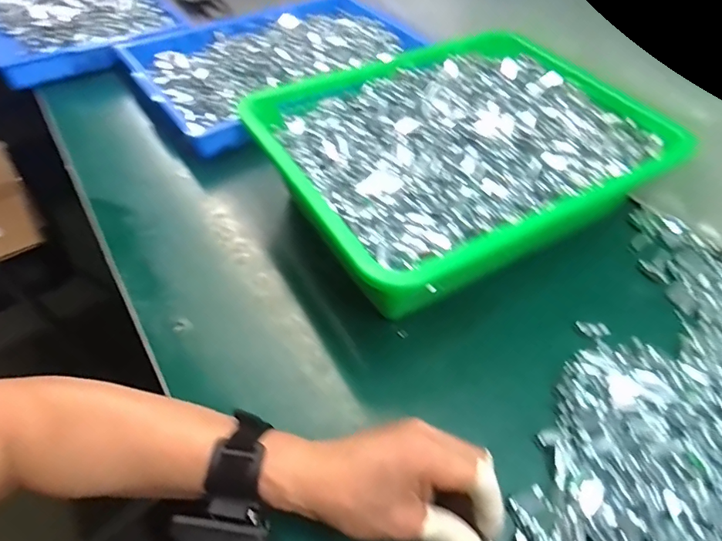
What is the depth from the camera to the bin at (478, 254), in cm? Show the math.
Edge pixels: (359, 289), (681, 127)
True size parallel to the image plane: about 40.0 cm
Apparent size = sqrt((681 - 359)^2 + (289 - 127)^2) = 360 px
Focal length: about 480 px
Depth = focal length * true size / apparent size = 480 * 40.0 / 360 = 53.3 cm
